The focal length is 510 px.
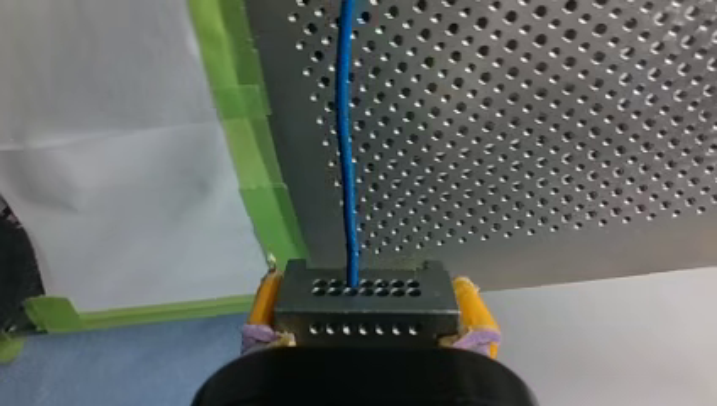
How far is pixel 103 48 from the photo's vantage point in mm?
389

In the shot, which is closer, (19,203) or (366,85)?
(366,85)

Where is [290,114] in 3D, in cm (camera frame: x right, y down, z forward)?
(-5.6, -8.2, 40.4)

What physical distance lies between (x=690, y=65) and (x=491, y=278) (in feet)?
0.768

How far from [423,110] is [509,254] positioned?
0.164 metres

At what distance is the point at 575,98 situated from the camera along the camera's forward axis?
0.380 metres

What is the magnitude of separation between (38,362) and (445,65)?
1.926ft

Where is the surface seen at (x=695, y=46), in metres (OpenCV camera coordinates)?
(0.232, -0.118, 0.352)

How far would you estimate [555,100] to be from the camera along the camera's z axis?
15.22 inches

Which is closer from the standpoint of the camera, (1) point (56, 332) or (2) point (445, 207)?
(2) point (445, 207)

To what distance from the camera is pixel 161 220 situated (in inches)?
18.79

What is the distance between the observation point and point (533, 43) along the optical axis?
360mm

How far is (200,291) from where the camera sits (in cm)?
52.5

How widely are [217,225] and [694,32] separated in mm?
406

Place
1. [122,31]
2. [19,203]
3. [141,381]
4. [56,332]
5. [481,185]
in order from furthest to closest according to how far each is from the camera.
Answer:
[141,381] → [56,332] → [19,203] → [481,185] → [122,31]

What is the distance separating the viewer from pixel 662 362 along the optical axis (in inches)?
29.93

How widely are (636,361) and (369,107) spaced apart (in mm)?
626

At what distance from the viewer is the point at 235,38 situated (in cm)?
37.2

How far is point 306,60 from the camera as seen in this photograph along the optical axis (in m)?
0.378

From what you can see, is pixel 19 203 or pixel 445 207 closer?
pixel 445 207

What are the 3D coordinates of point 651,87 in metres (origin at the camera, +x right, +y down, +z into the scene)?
(0.211, -0.094, 0.371)

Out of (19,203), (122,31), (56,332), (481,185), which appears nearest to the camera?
(122,31)

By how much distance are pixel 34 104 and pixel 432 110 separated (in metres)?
0.330
